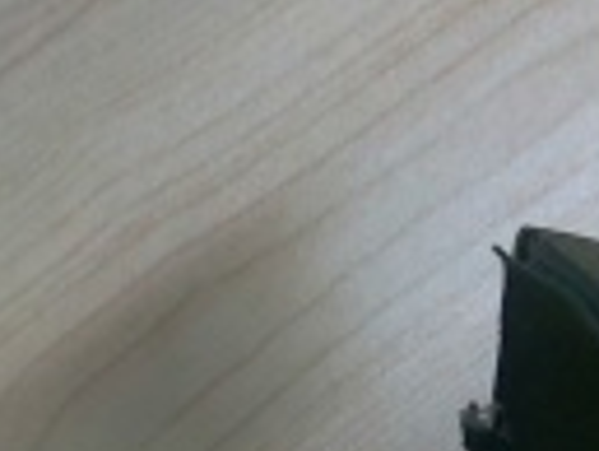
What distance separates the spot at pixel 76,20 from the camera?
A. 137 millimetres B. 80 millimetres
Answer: A
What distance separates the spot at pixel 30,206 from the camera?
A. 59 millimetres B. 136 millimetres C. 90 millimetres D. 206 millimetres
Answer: B
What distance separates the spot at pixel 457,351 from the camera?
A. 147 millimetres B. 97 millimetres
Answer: A
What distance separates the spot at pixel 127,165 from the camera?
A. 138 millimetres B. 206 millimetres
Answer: A
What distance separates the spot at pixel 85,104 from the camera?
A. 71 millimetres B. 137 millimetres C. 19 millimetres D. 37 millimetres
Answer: B
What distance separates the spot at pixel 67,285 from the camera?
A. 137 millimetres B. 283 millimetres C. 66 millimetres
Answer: A
